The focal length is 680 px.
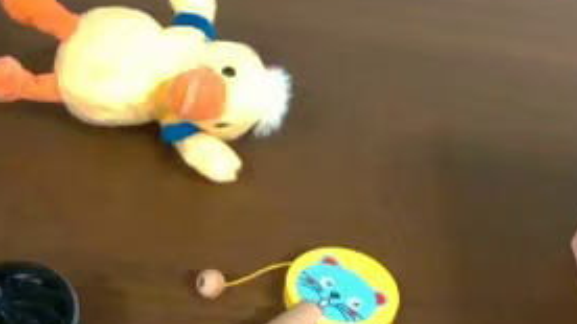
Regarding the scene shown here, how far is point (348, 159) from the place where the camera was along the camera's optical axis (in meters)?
0.376

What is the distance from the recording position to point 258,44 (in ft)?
1.501

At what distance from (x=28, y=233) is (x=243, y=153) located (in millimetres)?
118

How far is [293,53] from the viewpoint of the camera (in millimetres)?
454

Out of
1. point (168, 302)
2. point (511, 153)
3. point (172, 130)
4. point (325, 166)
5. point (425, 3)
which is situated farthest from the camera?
point (425, 3)

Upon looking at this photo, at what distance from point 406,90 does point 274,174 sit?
0.125 meters

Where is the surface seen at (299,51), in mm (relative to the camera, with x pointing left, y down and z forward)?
(-8, -74, 457)

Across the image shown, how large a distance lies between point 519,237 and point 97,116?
22.3 cm

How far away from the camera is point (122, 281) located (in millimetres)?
293

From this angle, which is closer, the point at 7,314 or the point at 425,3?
the point at 7,314

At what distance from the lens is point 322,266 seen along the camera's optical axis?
0.301m

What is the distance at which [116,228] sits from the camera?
31.5cm

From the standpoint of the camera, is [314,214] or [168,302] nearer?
[168,302]

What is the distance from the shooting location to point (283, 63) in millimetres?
442

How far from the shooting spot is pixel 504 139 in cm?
40.8

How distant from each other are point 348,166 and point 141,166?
0.110m

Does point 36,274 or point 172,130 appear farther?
point 172,130

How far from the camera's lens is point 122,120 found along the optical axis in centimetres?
34.9

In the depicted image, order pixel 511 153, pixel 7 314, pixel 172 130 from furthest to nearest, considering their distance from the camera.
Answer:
pixel 511 153
pixel 172 130
pixel 7 314

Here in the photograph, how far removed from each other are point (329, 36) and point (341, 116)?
0.093 metres

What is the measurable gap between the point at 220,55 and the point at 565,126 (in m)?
0.226

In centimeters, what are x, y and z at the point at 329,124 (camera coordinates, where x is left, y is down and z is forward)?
(-2.4, -2.2, 39.8)

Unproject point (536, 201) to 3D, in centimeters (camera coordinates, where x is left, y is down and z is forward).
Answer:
(-13.4, 2.1, 36.7)
